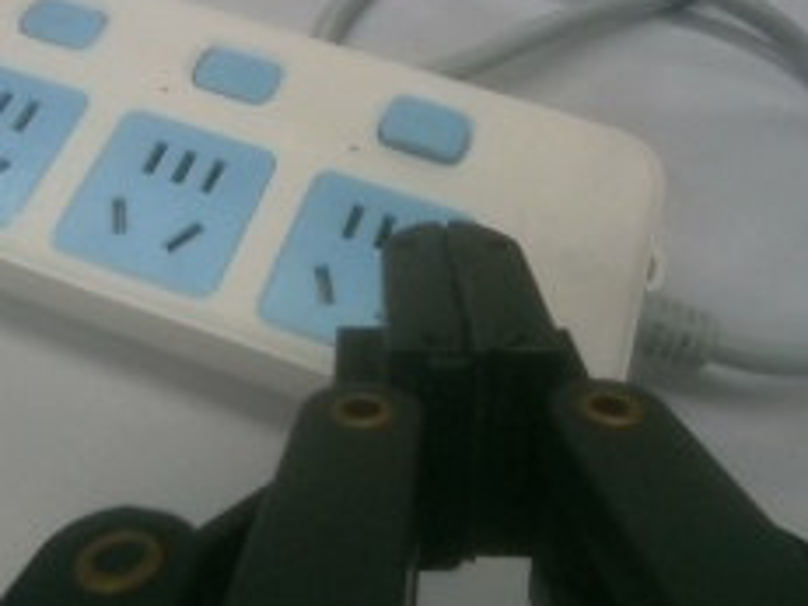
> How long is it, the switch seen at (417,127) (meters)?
0.019 m
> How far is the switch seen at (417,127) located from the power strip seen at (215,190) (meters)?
0.043 m
